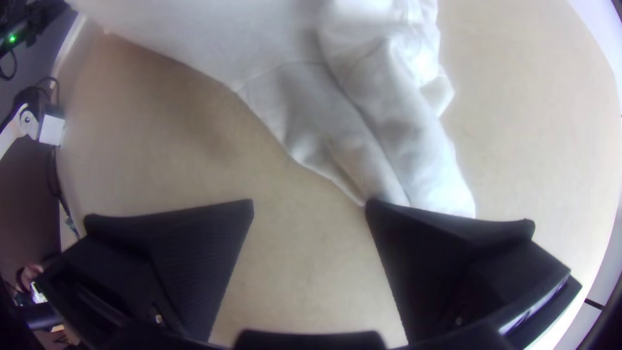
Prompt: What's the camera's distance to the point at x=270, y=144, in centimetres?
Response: 13.9cm.

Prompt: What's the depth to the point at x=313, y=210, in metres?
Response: 0.130m.

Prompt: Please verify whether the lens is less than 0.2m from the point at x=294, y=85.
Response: Yep.

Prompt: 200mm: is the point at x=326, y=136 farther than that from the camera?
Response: Nope.

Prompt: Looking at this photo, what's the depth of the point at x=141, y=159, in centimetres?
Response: 15.7cm.

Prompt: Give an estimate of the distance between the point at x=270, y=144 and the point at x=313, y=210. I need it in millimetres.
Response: 49mm.

